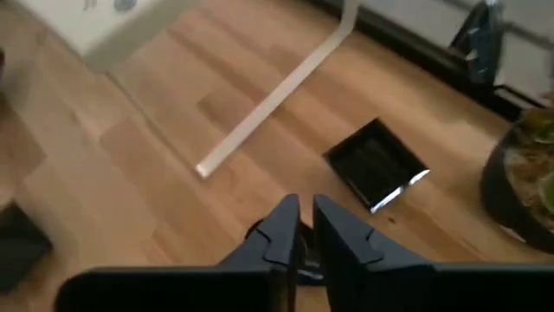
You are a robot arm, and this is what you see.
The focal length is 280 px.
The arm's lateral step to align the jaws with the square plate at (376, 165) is 2.7in right.
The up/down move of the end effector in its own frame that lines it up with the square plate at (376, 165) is 1.3in down.
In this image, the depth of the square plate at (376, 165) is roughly 9.3in.
